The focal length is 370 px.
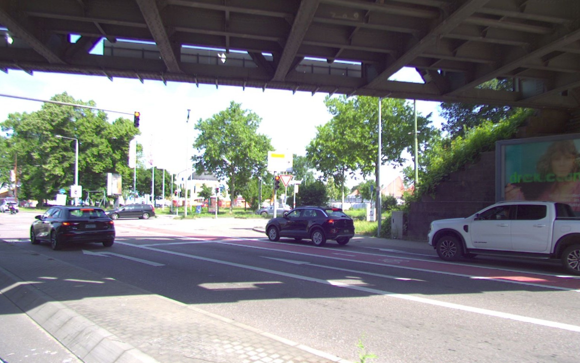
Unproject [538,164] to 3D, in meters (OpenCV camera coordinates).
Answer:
(9.04, -0.62, 13.15)

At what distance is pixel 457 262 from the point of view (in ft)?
34.6

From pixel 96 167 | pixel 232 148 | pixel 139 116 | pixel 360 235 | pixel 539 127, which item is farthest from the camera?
pixel 96 167

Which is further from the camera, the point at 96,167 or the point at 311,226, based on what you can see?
the point at 96,167

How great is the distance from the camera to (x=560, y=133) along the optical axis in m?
12.7

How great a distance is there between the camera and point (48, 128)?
6940 cm

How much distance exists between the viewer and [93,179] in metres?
76.0

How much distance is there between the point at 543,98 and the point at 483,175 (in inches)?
133

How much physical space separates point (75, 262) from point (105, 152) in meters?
69.6

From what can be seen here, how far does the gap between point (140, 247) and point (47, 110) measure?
237 ft

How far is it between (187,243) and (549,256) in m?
12.1

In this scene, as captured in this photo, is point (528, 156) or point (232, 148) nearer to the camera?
point (528, 156)

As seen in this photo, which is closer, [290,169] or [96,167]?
[290,169]

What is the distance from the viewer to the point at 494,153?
14.5 meters

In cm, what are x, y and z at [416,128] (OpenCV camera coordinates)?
(998, -405, 2909)

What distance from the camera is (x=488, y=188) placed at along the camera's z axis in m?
14.6

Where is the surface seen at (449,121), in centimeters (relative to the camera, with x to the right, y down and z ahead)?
(1277, -464, 2934)

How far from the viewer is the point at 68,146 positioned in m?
72.4

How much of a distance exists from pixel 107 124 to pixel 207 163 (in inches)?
1440

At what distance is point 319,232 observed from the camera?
1451 centimetres

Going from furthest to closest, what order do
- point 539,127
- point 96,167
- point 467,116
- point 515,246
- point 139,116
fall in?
1. point 96,167
2. point 467,116
3. point 139,116
4. point 539,127
5. point 515,246

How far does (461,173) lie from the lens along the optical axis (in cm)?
1535

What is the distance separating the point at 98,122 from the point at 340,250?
73145 millimetres
